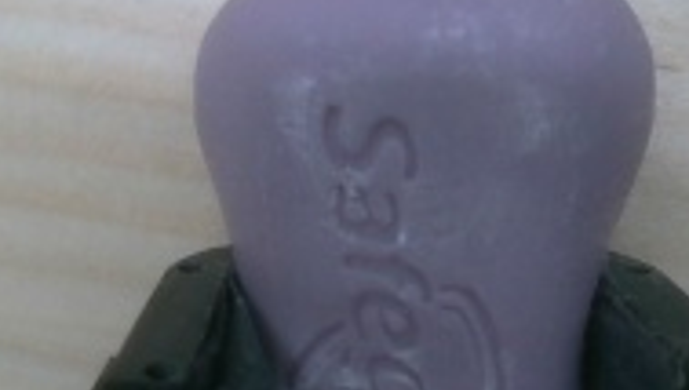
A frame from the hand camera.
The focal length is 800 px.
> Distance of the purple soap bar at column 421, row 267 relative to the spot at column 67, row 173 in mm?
71 millimetres
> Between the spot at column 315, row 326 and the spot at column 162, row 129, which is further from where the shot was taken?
The spot at column 162, row 129
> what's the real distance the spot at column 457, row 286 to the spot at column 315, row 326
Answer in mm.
14 millimetres
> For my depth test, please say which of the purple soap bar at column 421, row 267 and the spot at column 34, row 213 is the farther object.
The spot at column 34, row 213
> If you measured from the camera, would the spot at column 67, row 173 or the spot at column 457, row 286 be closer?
The spot at column 457, row 286
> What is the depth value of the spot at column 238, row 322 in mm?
82 millimetres
